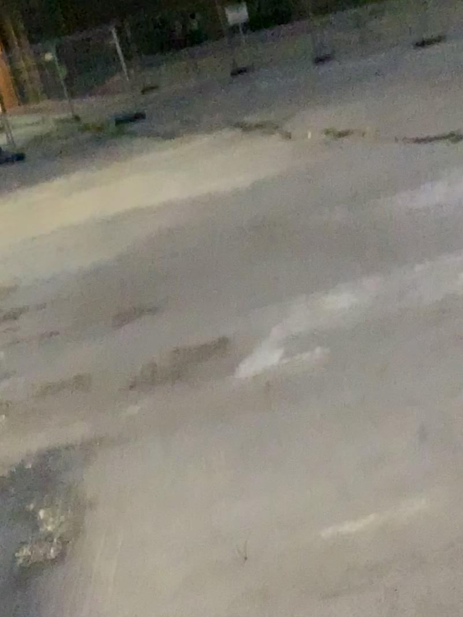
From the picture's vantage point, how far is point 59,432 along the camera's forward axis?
406 centimetres

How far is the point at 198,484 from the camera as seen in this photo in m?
3.24

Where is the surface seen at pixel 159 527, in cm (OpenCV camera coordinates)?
(-23, 72, 301)

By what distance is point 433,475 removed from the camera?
2.87 metres

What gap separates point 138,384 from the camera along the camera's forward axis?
443 cm

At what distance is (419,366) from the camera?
3.79 metres

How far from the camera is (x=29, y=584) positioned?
2.86 meters

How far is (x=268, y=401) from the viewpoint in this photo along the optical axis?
12.6 ft

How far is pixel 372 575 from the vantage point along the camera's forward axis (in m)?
2.45

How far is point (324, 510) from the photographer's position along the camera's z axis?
2849 mm
